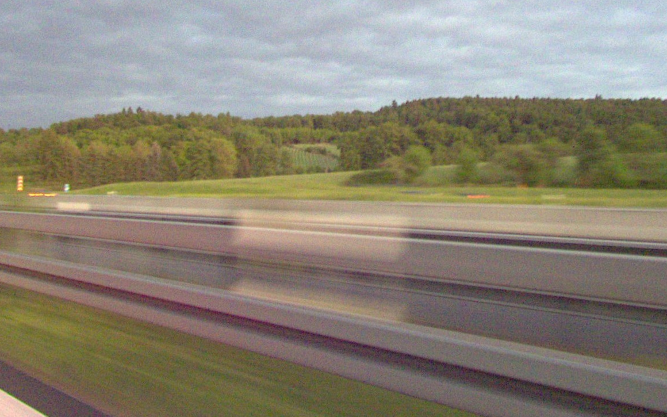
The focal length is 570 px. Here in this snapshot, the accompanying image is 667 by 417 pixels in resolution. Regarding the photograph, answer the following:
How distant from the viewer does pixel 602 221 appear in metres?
17.0

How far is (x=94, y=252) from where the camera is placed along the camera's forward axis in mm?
9924

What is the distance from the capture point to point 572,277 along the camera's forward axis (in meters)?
10.1

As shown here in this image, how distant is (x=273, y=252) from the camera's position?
46.1 feet

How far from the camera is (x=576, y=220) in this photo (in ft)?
57.2

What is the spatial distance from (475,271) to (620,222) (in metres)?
8.00

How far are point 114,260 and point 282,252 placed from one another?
12.7 ft

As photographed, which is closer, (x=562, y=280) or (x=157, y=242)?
(x=562, y=280)

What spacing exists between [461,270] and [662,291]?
3.26 m

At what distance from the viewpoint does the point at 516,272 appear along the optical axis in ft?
35.5

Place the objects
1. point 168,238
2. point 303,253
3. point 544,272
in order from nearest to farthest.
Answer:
point 544,272
point 303,253
point 168,238

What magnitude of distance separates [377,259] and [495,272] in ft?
8.85

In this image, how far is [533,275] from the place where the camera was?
34.4 feet

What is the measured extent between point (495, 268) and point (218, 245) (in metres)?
7.72

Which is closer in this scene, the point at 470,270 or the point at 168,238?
the point at 470,270

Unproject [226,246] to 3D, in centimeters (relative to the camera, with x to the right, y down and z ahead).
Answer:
(-288, 99, 1545)

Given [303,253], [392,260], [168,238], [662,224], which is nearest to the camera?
[392,260]

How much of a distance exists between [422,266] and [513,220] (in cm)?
809

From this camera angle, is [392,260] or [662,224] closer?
[392,260]

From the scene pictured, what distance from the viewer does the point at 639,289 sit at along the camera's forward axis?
9.15 meters

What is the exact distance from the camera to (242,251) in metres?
14.4

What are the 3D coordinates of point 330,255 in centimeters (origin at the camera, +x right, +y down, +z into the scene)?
(-8, 105, 1347)

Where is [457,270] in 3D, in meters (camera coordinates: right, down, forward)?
(2.33, 1.12, 11.07)
